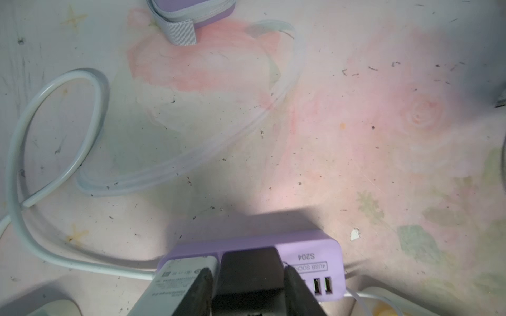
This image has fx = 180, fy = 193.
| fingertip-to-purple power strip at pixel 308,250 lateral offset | right 2 inches |
